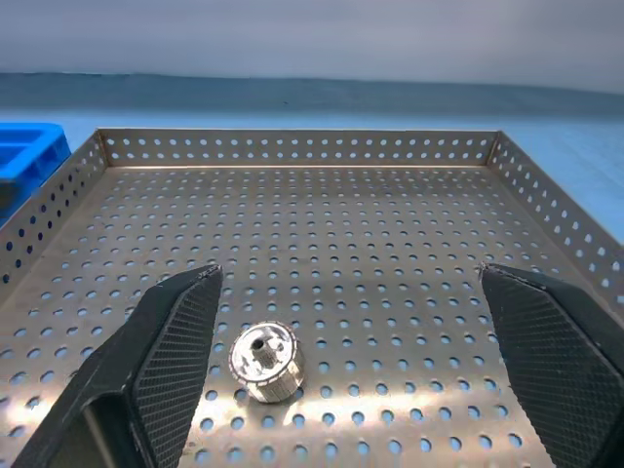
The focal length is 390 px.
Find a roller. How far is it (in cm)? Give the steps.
Location: (265, 362)
Endpoints: (247, 329), (291, 396)
Apparent size = √((291 − 247)² + (396 − 329)²) = 80 px
Real size ≈ 4.2 cm
Distance from the camera = focal length × real size / apparent size = 390 × 4.2 / 80 = 20.5 cm
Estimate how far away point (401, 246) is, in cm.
30.9
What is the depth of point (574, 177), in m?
0.407
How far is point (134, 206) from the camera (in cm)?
34.4
